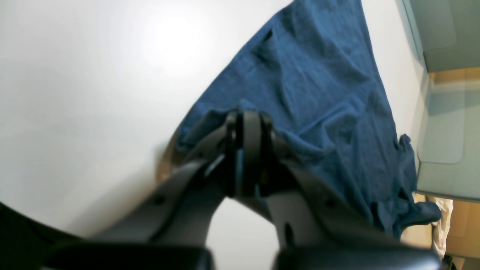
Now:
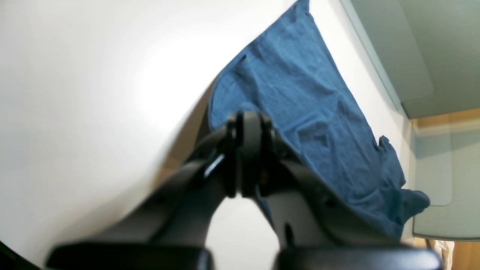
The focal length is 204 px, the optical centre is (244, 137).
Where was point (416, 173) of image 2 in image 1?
[427, 130]
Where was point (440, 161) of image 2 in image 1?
[454, 119]
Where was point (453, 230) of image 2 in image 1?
[460, 189]
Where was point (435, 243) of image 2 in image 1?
[436, 202]
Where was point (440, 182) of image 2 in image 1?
[451, 140]
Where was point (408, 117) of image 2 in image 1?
[428, 71]
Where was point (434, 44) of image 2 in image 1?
out of view
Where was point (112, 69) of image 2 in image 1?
out of view
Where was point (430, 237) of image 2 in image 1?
[434, 194]
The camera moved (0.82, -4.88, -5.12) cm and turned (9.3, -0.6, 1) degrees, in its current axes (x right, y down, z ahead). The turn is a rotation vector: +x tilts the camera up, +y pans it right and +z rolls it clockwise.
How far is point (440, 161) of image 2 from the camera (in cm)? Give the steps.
Same point in image 1: (454, 119)
Lens distortion: small
Without the rotation = (454, 119) rotated by (-9.3, 0.6, -1) degrees = (458, 148)
Disparity in x = 458 − 440 = 18 px
Pixels from centre = 458 − 244 = 214 px
Depth = (focal length × move right − pixels from centre × move ahead) ÷ disparity = (204 × 0.82 − 214 × (-5.12)) ÷ 18 = (167.28 − (-1095.68)) ÷ 18 = 1262.96 ÷ 18 = 70.2 cm
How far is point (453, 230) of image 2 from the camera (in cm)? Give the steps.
Same point in image 1: (460, 189)
Lens distortion: too large to triangulate
Depth by eye ≈ 58.1 cm
